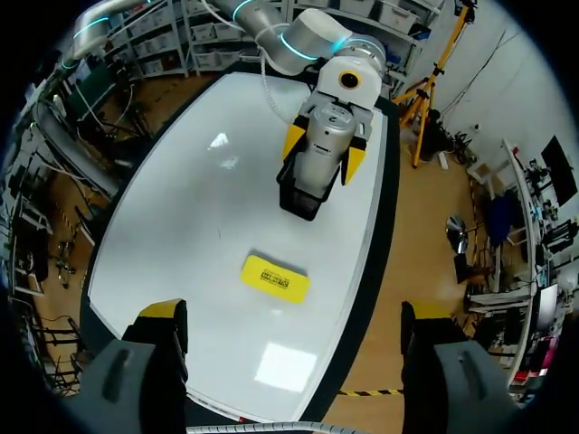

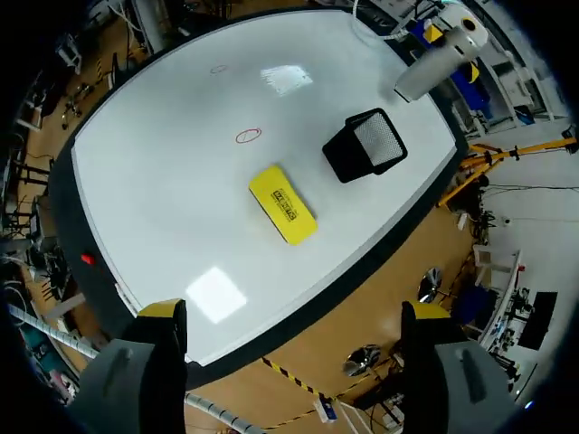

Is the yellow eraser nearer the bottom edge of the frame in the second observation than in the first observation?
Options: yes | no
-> no
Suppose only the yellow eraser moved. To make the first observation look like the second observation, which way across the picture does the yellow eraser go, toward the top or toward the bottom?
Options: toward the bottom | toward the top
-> toward the top
